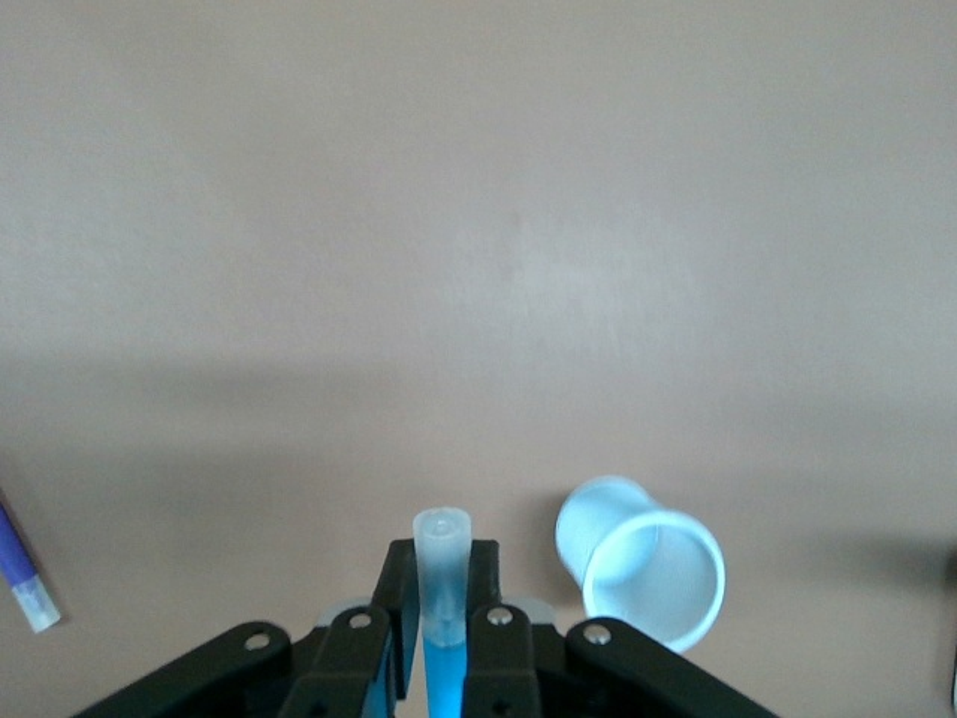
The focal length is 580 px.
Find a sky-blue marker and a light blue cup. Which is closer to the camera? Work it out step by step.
Sky-blue marker: at (443, 549), depth ≈ 14.9 cm
Light blue cup: at (645, 566), depth ≈ 43.5 cm
Depths: 14.9 < 43.5
Closer: sky-blue marker
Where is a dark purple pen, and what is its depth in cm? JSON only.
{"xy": [23, 575], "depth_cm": 38.9}
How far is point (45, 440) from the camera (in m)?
0.40
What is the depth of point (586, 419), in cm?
43.7
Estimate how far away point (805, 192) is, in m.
0.45
